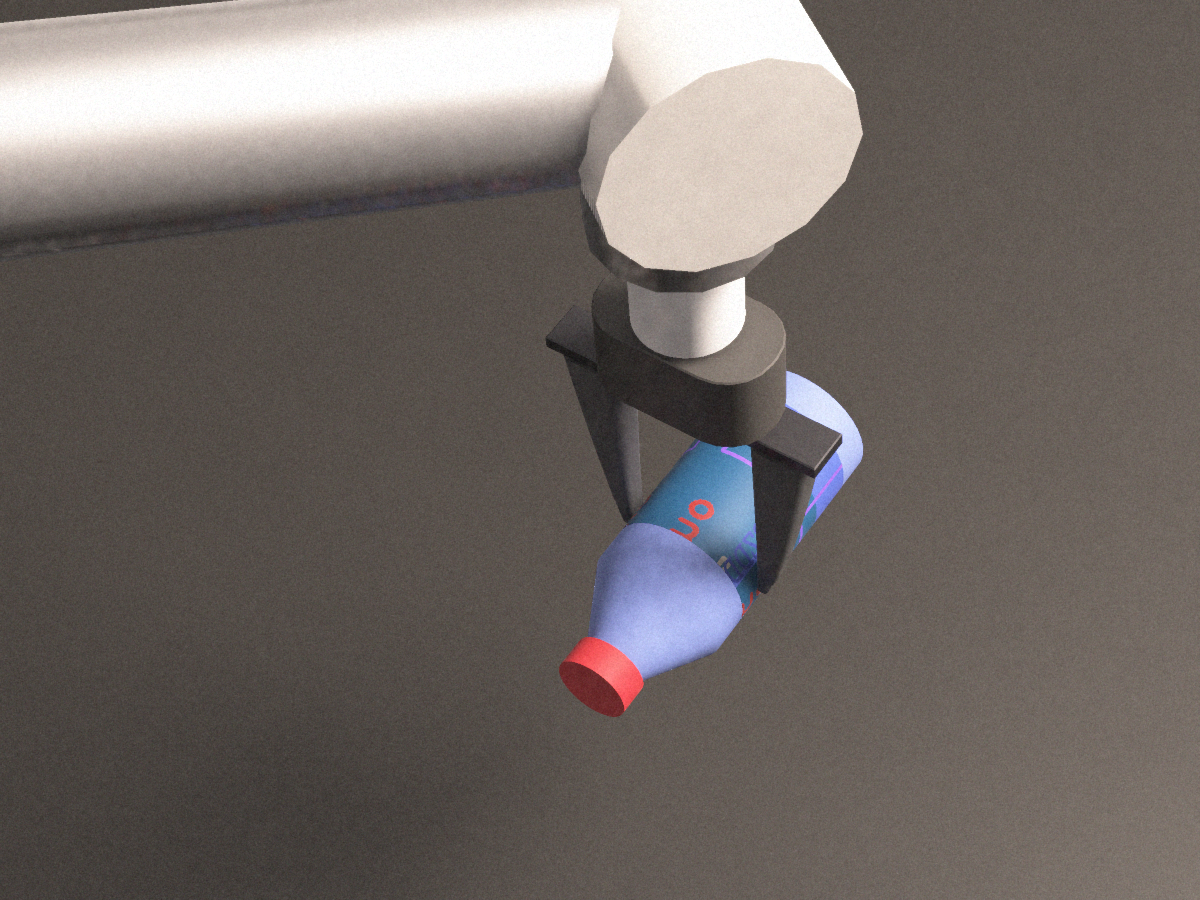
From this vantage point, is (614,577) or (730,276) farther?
(614,577)

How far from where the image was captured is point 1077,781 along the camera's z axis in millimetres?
1257

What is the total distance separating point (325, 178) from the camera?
30.77 inches

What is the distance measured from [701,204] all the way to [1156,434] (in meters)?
0.621

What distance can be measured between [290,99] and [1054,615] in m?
0.655

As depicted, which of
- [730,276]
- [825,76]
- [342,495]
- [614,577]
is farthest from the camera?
[342,495]

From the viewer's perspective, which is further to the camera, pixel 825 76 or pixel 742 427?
pixel 742 427

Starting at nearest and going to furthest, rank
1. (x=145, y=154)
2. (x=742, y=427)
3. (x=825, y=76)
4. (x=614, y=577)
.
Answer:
(x=145, y=154)
(x=825, y=76)
(x=742, y=427)
(x=614, y=577)

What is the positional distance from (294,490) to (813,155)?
58.3 cm

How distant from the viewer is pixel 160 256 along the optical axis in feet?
4.779

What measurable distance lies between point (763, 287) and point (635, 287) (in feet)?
1.775

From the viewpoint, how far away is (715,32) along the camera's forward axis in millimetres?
795

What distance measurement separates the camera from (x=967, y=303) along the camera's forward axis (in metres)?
1.444

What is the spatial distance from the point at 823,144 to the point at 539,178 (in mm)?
88

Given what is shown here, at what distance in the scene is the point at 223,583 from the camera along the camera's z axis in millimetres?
1321

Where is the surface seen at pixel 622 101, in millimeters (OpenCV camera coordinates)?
(7, -103, 797)

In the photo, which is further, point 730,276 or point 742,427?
point 742,427

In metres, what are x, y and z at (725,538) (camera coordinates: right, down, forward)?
(0.048, 0.034, 1.029)

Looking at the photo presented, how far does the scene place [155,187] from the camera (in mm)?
762

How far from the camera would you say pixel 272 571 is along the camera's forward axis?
4.350 ft

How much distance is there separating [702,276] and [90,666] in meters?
0.522

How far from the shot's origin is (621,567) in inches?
40.40

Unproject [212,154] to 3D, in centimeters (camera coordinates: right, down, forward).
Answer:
(-11.0, -8.4, 76.3)
